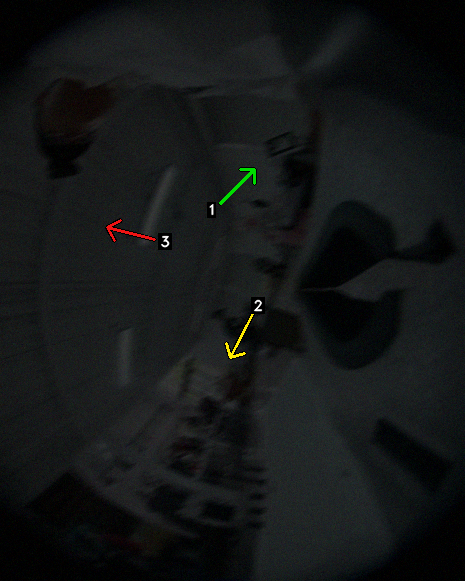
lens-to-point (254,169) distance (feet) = 8
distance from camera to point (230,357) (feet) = 17
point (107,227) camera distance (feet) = 4
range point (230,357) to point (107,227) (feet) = 18
